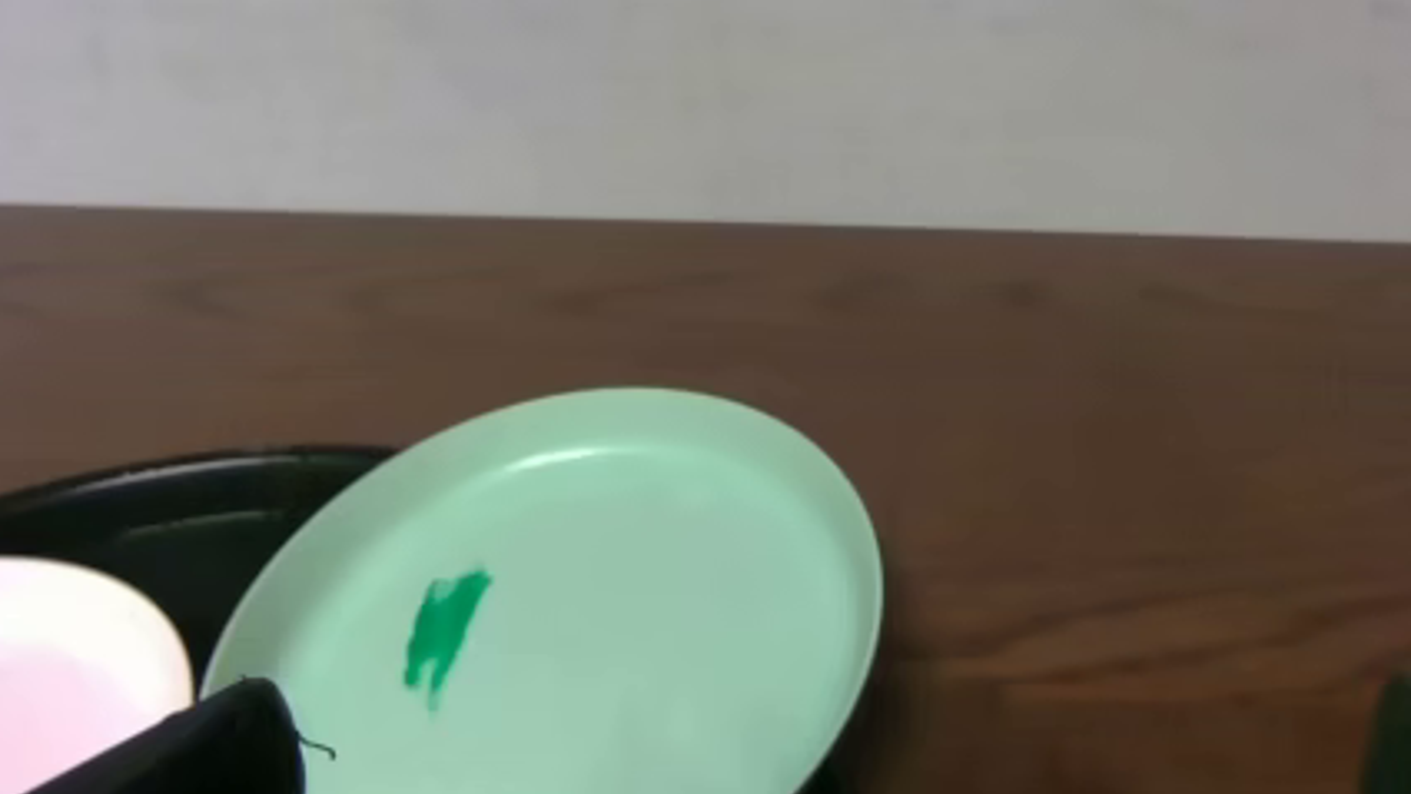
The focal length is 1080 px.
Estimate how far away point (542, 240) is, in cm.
58.6
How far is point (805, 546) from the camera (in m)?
0.319
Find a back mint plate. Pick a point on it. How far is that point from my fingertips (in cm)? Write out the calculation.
Where the fingertips would meet: pixel (808, 770), depth ≈ 9.5 cm
Back mint plate: pixel (592, 679), depth ≈ 29.9 cm
Forward = object depth − fingertip depth = 29.9 − 9.5 = 20.4 cm
Right of the fingertips ≈ -6.0 cm
Down from the fingertips ≈ 5.0 cm
Distance = √(forward² + right² + down²) = √(20.4² + (-6.0)² + 5.0²) = 21.8 cm
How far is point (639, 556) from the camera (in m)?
0.331
